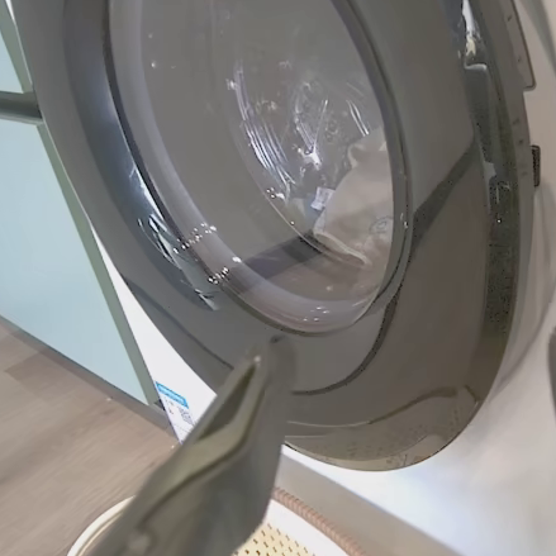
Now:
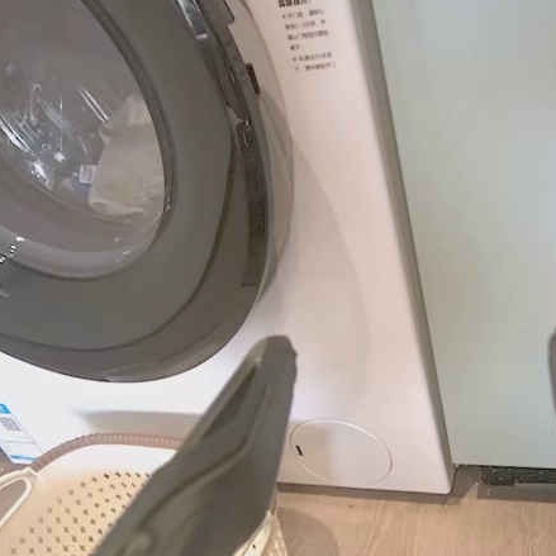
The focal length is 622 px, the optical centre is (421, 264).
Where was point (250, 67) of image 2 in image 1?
[535, 151]
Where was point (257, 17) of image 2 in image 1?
out of view
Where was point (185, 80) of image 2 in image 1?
[448, 159]
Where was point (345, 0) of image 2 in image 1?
out of view
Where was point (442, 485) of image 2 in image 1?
out of view
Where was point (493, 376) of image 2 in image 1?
out of view
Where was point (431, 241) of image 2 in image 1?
out of view
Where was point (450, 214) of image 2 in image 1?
out of view
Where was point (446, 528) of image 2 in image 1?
out of view
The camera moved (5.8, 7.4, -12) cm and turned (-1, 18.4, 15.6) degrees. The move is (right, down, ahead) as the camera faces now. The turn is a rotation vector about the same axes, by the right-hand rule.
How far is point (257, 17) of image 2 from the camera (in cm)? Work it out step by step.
Match in image 1: out of view, so can't triangulate
Estimated depth ≈ 39.5 cm
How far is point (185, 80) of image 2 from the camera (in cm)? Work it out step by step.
Match in image 1: (448, 159)
Lens distortion: small
Without the rotation = (448, 159) rotated by (1, -18.4, -15.6) degrees = (213, 167)
Disparity in y = 167 − 80 = 87 px
Pixels from centre = 167 − 264 = -97 px
Depth = (focal length × move down − pixels from centre × move ahead) ÷ disparity = (622 × 7.4 − (-97) × (-12)) ÷ 87 = (4602.8 − 1164) ÷ 87 = 3438.8 ÷ 87 = 39.5 cm
